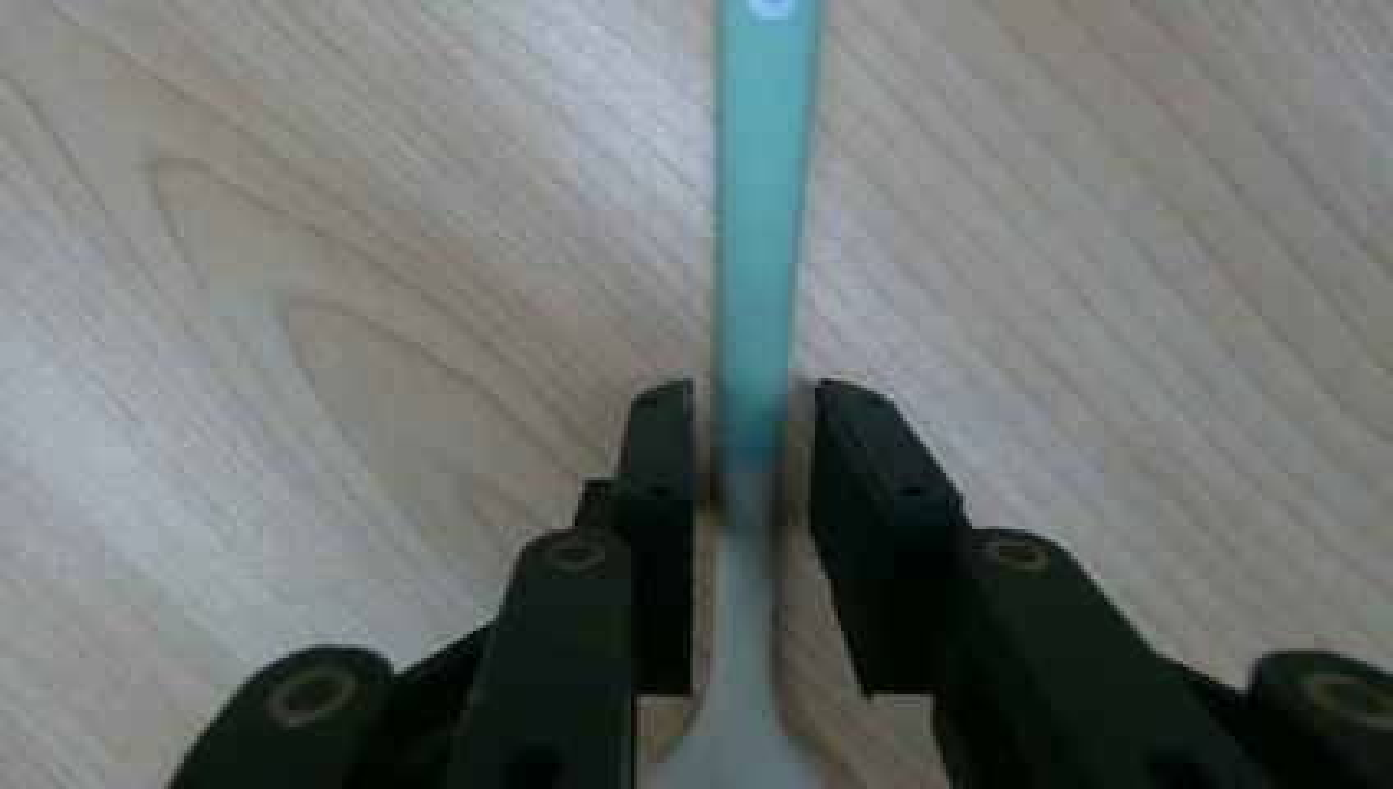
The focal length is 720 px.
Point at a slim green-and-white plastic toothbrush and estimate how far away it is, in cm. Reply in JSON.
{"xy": [737, 751], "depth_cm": 10.7}
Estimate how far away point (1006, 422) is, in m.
0.115
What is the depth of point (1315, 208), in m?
0.113
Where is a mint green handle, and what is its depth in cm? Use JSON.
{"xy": [767, 44], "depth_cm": 10.3}
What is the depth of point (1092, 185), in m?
0.112
